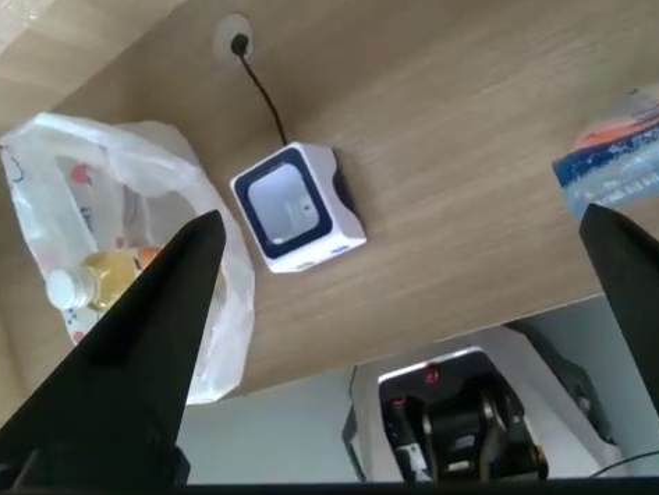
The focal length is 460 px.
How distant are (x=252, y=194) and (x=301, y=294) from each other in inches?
4.82

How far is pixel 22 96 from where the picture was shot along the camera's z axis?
24.71 inches

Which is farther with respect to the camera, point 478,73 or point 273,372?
point 273,372

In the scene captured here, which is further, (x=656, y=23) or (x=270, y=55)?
(x=270, y=55)

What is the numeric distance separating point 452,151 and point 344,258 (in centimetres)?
15.2

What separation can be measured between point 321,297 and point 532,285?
21.4 centimetres

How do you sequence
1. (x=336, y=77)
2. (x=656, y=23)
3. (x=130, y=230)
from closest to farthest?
(x=656, y=23), (x=336, y=77), (x=130, y=230)

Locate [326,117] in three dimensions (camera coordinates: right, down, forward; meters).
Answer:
(-0.002, -0.136, 0.479)

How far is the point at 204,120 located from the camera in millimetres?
552

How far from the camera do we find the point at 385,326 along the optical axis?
458 millimetres

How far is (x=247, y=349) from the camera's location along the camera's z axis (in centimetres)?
54.0

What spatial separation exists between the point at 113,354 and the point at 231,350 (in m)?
0.479

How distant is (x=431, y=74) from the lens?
42.6cm

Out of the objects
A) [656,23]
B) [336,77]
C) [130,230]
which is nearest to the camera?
[656,23]

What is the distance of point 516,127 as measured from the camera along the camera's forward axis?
1.289ft

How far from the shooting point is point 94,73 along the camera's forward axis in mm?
623

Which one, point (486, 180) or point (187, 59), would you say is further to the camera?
point (187, 59)

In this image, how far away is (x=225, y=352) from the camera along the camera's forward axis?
537 millimetres

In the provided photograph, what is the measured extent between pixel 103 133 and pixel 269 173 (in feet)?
0.675

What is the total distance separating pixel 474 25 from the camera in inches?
15.94

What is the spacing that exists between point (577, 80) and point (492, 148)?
0.088m

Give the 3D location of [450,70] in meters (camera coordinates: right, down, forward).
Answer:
(0.114, -0.166, 0.417)

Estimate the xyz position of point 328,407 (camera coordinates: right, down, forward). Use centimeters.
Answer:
(-0.1, 47.3, 134.9)
